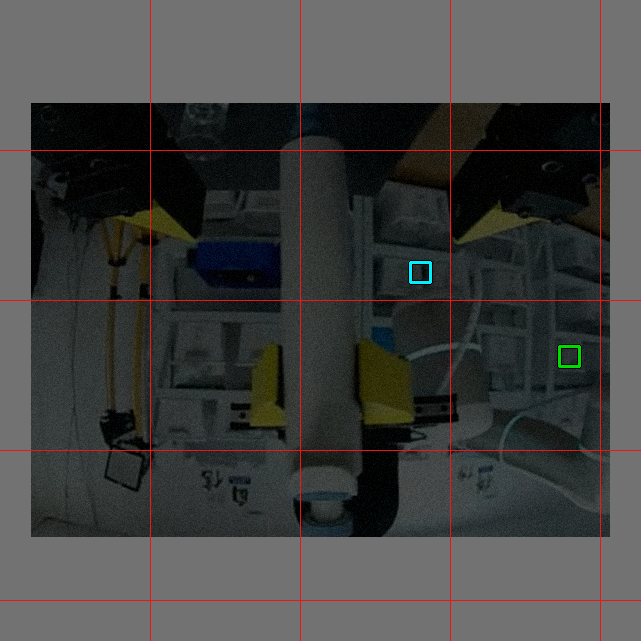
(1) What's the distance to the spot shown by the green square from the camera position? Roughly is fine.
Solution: about 205cm
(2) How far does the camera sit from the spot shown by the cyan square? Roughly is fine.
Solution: about 204cm
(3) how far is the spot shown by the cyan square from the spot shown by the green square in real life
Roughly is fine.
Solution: about 130cm
